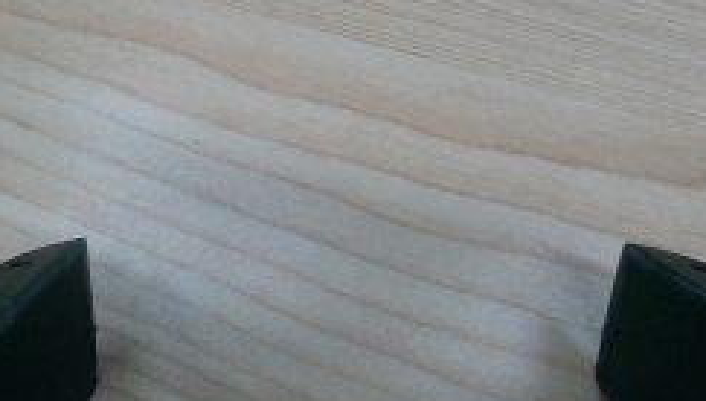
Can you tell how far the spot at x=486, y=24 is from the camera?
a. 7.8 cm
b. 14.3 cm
b
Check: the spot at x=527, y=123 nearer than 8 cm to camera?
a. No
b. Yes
a
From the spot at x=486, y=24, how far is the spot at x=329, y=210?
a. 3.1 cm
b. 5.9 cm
b
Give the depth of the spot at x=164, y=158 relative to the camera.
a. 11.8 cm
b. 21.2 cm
a
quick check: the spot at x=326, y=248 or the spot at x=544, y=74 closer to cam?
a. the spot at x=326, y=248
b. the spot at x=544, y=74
a
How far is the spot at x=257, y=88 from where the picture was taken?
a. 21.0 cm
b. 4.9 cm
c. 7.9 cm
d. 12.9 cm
d
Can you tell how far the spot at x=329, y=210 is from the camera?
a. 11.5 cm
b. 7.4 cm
a
